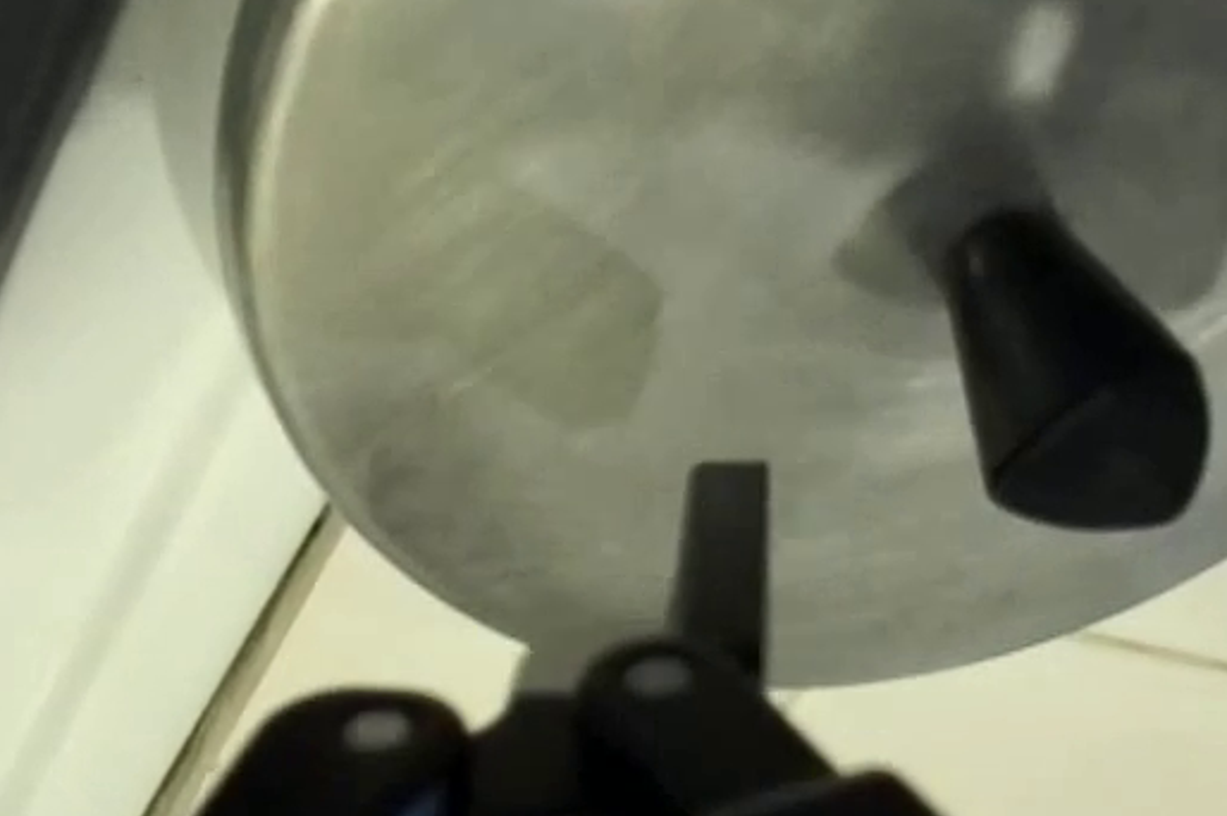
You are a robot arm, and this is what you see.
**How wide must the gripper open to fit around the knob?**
I'd say 2.2 cm.

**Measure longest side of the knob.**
close to 3.5 cm

